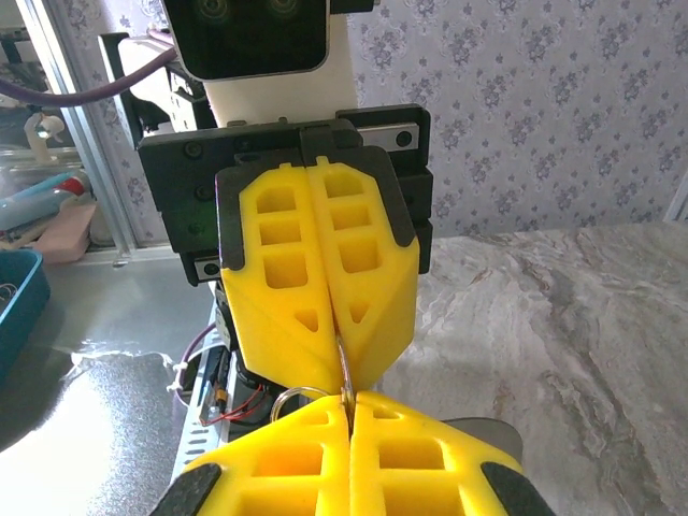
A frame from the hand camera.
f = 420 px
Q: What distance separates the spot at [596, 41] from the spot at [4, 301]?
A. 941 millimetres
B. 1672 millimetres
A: A
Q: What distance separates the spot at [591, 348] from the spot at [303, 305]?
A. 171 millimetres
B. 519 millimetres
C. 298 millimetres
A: B
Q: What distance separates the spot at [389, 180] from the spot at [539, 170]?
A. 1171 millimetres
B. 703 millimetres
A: B
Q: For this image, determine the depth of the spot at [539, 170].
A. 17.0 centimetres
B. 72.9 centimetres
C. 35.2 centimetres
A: B
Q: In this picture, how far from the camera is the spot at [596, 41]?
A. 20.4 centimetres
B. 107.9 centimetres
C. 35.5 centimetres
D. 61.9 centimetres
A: D
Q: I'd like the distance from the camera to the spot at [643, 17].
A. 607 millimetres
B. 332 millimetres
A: A
